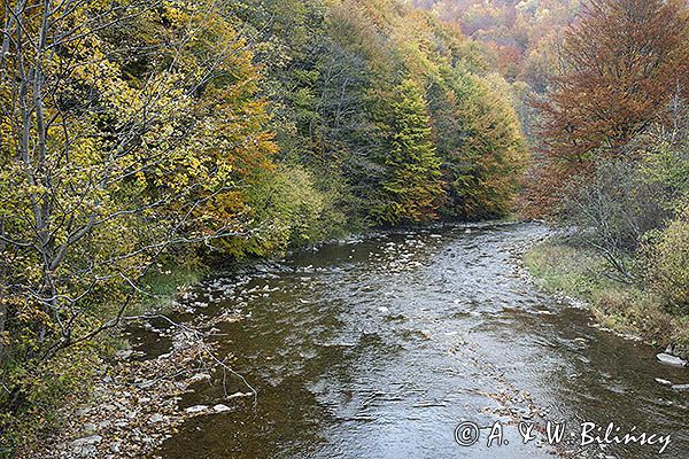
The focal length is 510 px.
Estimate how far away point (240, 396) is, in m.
7.63
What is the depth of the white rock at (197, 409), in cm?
709.2
